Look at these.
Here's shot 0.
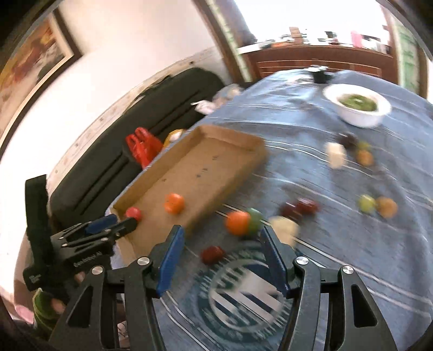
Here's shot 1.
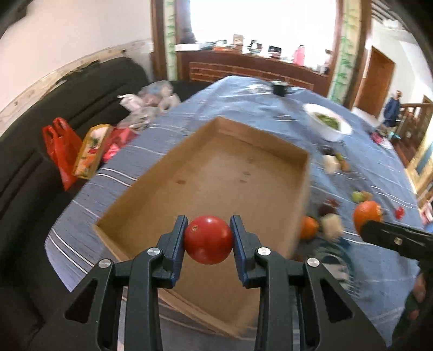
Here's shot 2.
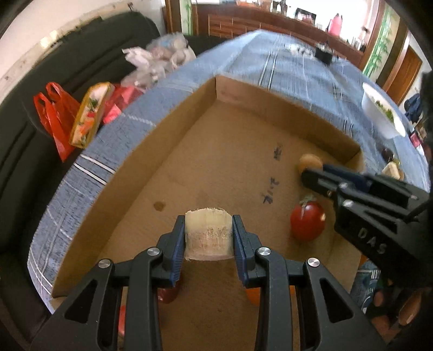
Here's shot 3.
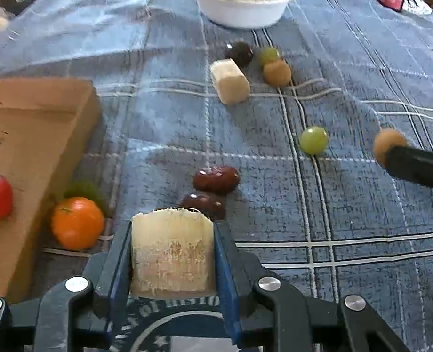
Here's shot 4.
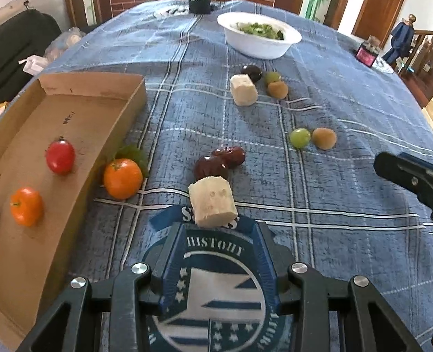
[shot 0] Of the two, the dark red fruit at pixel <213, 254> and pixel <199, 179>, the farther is pixel <199, 179>.
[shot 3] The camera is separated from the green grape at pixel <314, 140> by 21.7 cm.
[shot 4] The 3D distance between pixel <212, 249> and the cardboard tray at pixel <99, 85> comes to 23.8 cm.
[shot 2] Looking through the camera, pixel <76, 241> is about 9.2 cm away.
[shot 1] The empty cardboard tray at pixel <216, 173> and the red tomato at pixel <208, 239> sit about 18.3 cm from each other.
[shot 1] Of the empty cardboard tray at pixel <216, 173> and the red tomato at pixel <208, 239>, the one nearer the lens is the red tomato.
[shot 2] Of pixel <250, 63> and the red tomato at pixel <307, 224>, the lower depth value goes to the red tomato at pixel <307, 224>.
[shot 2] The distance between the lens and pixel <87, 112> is 56.3 cm.
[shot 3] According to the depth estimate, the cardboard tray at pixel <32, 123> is 23.3 cm from the camera.
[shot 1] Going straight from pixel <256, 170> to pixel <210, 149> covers 9.6 cm.
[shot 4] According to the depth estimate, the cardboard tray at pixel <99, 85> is 22.6 cm from the camera.
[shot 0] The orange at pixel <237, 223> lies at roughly 19.3 cm from the camera.
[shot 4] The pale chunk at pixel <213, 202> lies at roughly 15.3 cm from the camera.
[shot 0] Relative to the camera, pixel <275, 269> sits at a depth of 7.9 cm.
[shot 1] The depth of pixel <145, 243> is 18.9 cm.
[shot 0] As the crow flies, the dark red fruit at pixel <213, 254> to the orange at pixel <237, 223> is 5.1 cm.
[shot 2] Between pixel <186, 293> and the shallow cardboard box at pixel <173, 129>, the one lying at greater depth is the shallow cardboard box at pixel <173, 129>.
